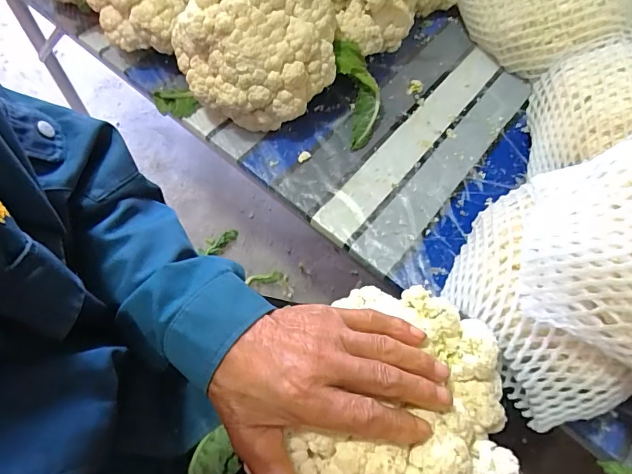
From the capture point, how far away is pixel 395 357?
301 millimetres

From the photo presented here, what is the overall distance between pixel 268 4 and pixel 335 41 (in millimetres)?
110

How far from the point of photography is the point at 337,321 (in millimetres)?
312

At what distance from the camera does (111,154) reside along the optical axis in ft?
1.173

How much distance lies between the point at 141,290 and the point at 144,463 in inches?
5.17

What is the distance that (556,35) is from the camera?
0.543 metres

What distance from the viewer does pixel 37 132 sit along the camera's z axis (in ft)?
1.029

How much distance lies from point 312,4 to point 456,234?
30.1cm

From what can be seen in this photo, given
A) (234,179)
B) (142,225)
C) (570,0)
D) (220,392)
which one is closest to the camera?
(220,392)

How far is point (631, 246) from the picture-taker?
0.938 feet

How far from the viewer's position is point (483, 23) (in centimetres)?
59.0

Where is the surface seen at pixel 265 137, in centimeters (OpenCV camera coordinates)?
(-6.3, -12.6, 55.2)

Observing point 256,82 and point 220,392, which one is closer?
point 220,392

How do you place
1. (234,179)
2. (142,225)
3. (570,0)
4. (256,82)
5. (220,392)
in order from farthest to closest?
(234,179) → (570,0) → (256,82) → (142,225) → (220,392)

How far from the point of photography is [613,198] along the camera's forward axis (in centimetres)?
30.9

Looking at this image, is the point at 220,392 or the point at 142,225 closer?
the point at 220,392

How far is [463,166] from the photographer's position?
1.784 ft

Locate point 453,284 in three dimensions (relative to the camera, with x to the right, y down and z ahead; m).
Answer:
(0.131, 0.043, 0.430)

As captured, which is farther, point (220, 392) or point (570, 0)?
point (570, 0)

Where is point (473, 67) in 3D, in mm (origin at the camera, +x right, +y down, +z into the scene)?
(223, -242, 620)

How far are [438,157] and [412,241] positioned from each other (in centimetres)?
12.7

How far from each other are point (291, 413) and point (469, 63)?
0.550 m

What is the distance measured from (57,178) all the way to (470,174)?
43.6 cm
